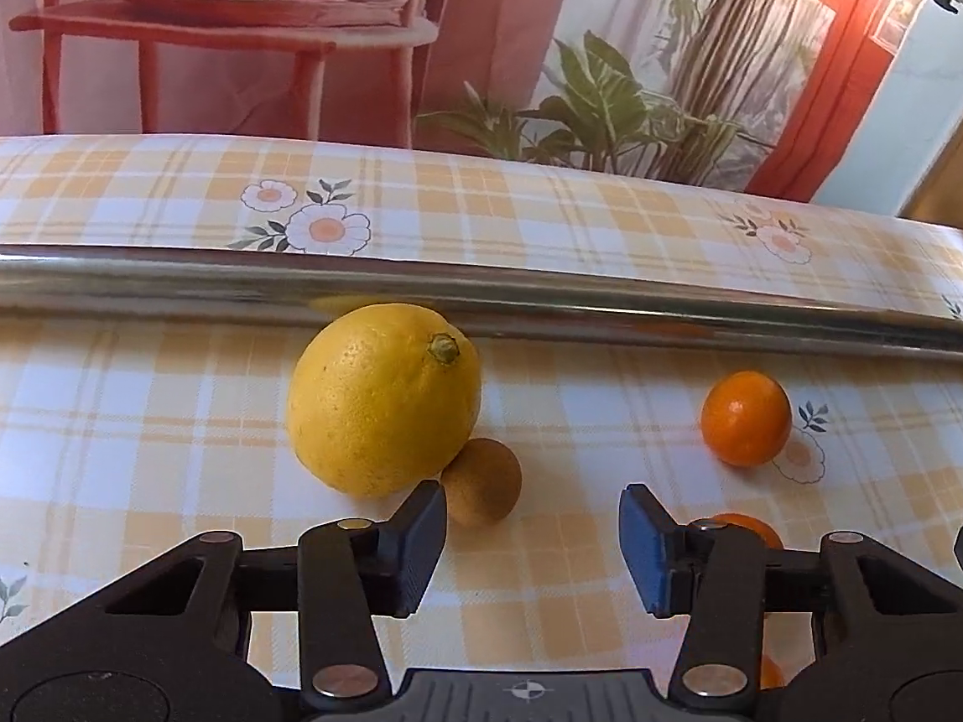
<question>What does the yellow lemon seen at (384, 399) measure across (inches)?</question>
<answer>~2.0 in.</answer>
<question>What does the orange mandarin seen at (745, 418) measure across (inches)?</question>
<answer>~1.4 in.</answer>
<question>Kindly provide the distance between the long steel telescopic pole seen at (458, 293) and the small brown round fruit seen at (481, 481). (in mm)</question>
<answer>~77 mm.</answer>
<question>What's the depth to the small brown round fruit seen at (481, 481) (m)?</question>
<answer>~0.184 m.</answer>
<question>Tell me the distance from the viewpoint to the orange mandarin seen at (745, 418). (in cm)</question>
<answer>~22.2 cm.</answer>
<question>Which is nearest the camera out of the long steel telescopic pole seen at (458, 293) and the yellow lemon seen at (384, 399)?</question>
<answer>The yellow lemon.</answer>
